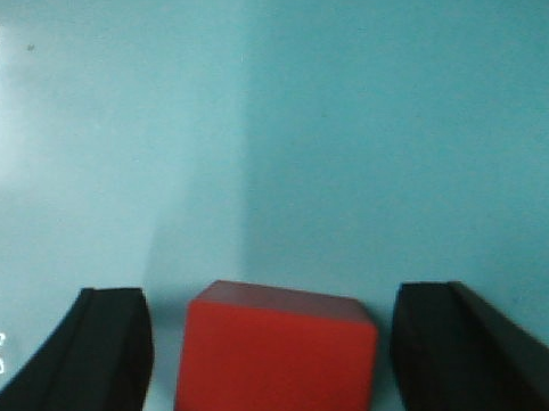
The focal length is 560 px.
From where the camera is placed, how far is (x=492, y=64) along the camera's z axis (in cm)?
13.9

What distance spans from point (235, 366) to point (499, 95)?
0.091 meters

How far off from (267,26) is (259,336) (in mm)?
79

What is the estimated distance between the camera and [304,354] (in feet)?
0.349

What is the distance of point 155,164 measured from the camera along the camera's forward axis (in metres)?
0.142

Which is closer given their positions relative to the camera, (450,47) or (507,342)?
(507,342)

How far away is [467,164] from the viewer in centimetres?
13.9

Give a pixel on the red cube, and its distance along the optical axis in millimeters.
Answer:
(272,384), 107 millimeters

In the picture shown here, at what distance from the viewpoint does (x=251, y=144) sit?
0.463 feet

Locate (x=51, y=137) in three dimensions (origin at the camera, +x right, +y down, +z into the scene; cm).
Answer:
(-5.7, -1.8, 14.4)

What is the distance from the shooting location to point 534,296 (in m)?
0.137

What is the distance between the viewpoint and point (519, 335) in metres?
0.094

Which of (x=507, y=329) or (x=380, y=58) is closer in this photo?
(x=507, y=329)

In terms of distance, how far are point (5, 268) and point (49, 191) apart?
22 millimetres

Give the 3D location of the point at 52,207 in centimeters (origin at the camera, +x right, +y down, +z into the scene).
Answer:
(-5.6, 0.1, 14.3)

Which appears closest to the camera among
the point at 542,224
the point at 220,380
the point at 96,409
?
the point at 96,409

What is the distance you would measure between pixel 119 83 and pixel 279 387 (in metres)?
0.085

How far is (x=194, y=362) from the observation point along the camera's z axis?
0.108 metres
